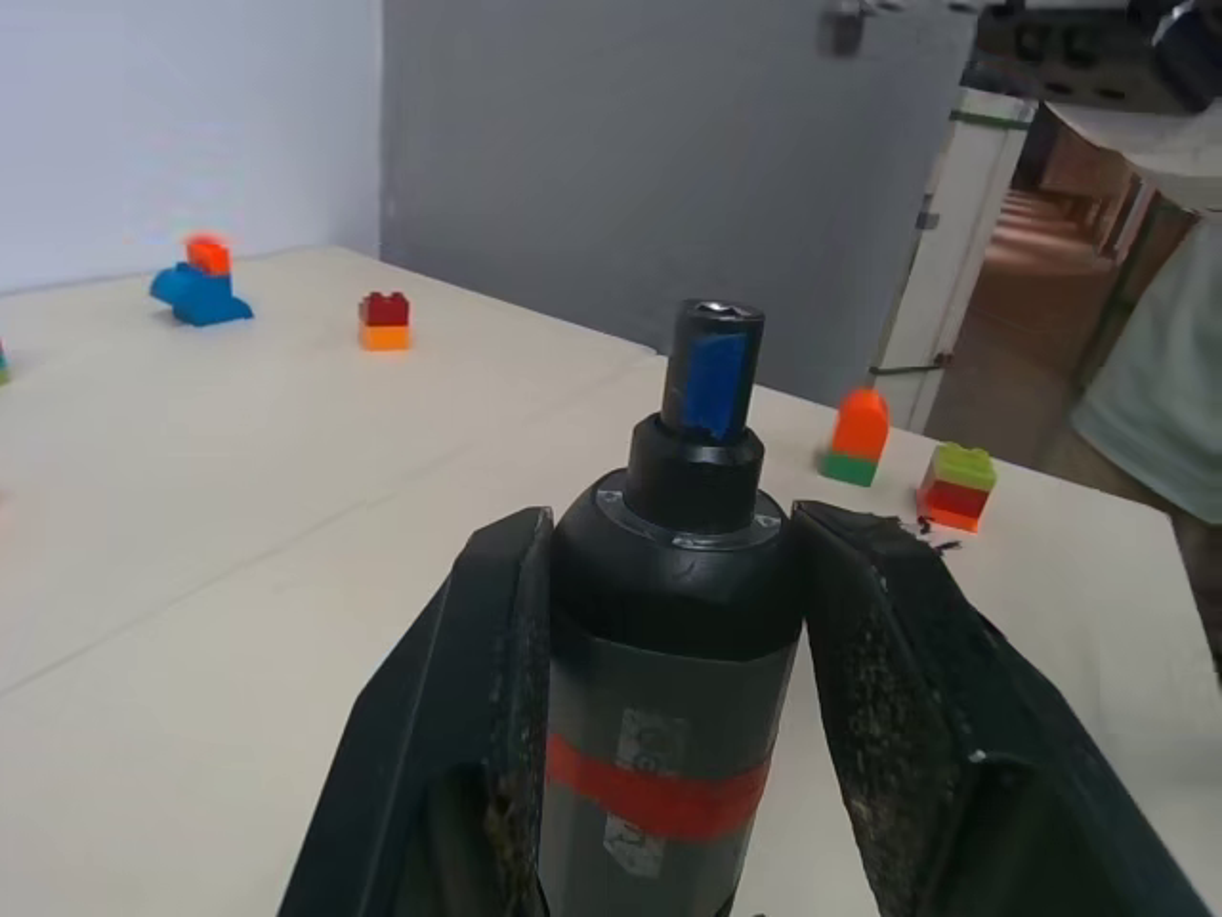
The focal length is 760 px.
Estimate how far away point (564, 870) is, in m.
0.103
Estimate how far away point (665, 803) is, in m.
0.095
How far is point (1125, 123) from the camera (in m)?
0.177
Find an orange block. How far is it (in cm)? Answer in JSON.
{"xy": [863, 425], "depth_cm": 47.0}
